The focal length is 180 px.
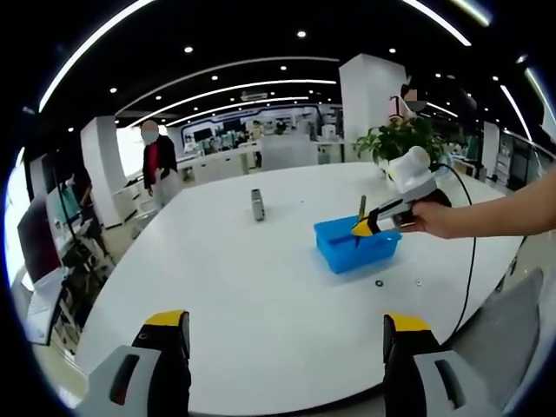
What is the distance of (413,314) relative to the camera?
23.0 cm

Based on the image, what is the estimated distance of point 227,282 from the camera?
352 mm

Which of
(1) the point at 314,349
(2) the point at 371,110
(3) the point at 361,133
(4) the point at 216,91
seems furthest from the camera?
(4) the point at 216,91

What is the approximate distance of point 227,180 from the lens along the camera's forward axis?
1063mm

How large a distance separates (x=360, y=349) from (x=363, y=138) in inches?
31.58

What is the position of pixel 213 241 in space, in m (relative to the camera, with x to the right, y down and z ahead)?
(-0.209, 0.047, 0.488)

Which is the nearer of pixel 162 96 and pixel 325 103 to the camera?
pixel 162 96

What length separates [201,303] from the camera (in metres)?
0.304

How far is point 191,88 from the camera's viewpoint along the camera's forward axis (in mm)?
3101

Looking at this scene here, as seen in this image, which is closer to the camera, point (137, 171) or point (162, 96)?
point (162, 96)

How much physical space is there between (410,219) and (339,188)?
50.1 cm

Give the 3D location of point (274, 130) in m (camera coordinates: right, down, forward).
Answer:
(-0.383, -2.722, 4.782)

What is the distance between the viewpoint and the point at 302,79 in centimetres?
376.6

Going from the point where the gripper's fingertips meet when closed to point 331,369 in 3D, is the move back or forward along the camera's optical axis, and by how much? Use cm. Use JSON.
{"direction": "forward", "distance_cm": 7.1}

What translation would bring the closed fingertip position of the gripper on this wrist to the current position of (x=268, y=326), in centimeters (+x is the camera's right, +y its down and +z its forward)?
(-3.4, 10.2, 14.6)

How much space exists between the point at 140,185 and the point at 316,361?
402.3 cm

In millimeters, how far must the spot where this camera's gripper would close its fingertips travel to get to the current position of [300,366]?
158

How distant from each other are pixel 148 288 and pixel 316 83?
19.548 ft

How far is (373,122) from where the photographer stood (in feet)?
8.315

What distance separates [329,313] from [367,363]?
10.9 centimetres

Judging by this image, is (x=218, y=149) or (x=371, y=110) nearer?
(x=371, y=110)

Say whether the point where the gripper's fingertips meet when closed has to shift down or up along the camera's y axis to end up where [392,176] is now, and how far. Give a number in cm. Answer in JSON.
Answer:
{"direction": "up", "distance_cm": 13.9}

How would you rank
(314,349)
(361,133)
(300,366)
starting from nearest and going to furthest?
1. (300,366)
2. (314,349)
3. (361,133)

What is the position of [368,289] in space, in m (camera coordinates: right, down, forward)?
(0.149, 0.118, 0.299)

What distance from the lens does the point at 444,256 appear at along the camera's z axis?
1.064ft

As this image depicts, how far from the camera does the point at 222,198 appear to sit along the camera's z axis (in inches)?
31.03

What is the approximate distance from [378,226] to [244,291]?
0.272m
